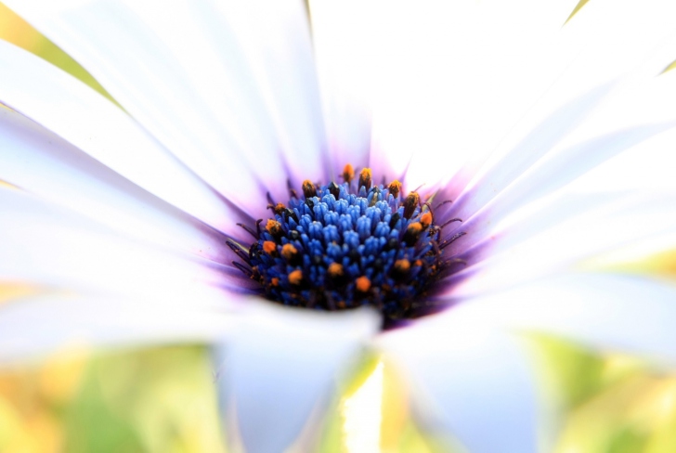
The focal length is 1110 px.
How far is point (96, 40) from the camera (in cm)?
6.5
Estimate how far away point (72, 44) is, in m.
0.064
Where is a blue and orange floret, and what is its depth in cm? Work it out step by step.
Pixel: (347, 248)
Edge pixels: (232, 248), (444, 244)
Size in the image = sqrt((444 - 232)^2 + (248 - 244)^2) = 212 px
Physical size: about 1.2 cm
Distance from the camera = focal length * physical size / size in the image = 1110 * 1.2 / 212 = 6.3 cm
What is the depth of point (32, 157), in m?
0.061
